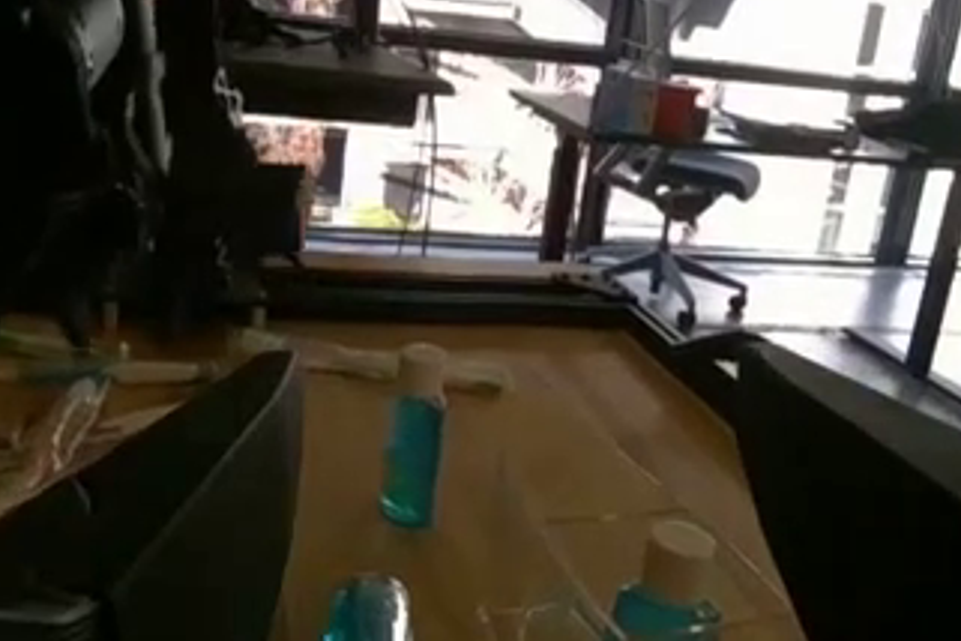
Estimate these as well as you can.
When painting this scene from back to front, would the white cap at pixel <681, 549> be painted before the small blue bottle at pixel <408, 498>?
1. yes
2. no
2. no
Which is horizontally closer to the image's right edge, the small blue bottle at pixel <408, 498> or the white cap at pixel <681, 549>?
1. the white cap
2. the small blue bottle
1. the white cap
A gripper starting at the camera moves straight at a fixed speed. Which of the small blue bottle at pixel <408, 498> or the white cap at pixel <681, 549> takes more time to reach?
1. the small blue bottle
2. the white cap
1. the small blue bottle
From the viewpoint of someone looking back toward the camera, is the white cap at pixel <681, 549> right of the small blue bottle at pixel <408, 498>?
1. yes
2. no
2. no
